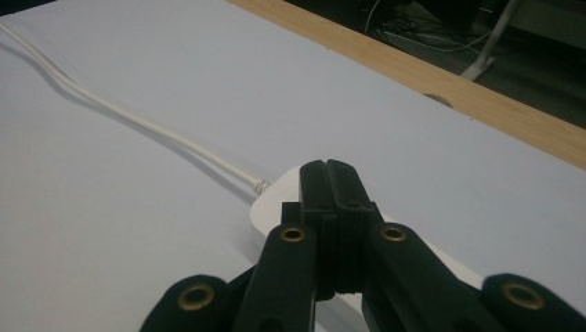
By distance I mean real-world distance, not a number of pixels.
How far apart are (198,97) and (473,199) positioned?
288 millimetres

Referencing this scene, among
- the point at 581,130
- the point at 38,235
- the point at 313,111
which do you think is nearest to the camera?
the point at 38,235

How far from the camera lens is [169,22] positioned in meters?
0.43

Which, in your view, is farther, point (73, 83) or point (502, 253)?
point (73, 83)

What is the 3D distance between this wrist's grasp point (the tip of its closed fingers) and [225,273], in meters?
0.13

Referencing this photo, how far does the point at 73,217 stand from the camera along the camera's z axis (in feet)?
0.78

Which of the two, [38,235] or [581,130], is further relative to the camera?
[581,130]

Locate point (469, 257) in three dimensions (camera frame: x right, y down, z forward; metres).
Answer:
(0.133, 0.069, 0.224)

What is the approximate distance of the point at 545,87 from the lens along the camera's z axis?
4.651 feet

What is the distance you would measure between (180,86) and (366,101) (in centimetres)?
21.0

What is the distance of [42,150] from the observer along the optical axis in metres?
0.28

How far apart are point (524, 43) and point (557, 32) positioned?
40.4cm

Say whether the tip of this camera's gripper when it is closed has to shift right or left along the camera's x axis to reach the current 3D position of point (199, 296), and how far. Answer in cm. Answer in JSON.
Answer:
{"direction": "left", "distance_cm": 2.6}

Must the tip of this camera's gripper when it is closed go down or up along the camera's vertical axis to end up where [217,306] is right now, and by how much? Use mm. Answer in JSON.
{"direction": "down", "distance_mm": 19}

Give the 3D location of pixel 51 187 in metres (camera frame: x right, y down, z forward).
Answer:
(-0.205, 0.019, 0.254)

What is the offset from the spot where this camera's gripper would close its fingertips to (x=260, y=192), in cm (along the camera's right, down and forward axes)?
(-3.4, 1.5, 12.1)

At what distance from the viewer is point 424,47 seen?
1598mm

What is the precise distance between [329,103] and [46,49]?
37.0 cm

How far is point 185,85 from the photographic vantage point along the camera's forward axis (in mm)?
342

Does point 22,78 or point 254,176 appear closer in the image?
point 254,176

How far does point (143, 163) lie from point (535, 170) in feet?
1.19

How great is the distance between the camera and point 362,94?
336 millimetres

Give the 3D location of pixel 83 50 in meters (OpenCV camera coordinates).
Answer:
(-0.269, -0.148, 0.384)

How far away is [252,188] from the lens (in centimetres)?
25.7

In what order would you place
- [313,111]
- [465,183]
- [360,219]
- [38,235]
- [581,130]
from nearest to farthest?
[360,219] < [38,235] < [465,183] < [313,111] < [581,130]

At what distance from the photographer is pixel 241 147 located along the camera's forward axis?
0.935 feet

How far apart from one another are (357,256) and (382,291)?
1.2cm
